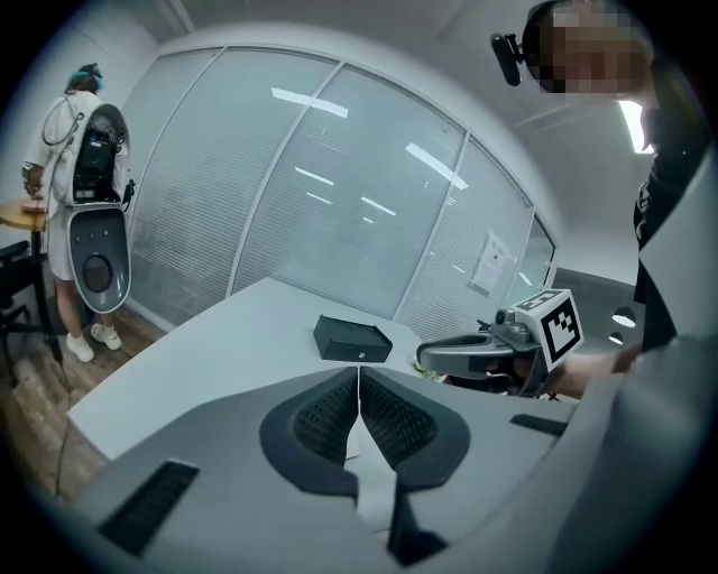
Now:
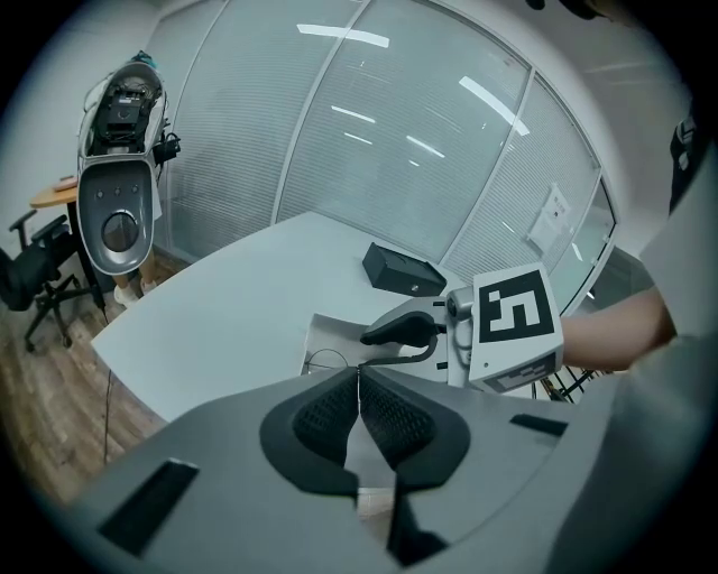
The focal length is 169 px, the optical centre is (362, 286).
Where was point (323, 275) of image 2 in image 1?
[273, 351]
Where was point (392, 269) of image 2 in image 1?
[337, 342]
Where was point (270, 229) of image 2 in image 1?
[225, 302]
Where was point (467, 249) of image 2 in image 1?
[416, 303]
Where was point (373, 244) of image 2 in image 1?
[321, 316]
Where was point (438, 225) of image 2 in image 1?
[387, 285]
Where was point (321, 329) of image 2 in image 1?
hidden
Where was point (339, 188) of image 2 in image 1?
[294, 256]
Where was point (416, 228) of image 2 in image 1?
[367, 289]
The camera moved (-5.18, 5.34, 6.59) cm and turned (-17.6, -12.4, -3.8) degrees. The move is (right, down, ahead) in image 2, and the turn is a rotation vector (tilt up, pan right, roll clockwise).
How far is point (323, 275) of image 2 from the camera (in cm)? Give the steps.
Same point in image 1: (273, 351)
Lens distortion: too large to triangulate
Depth by eye ≈ 43.0 cm
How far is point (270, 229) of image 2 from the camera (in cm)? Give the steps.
Same point in image 1: (225, 302)
Lens distortion: too large to triangulate
Depth by eye ≈ 52.3 cm
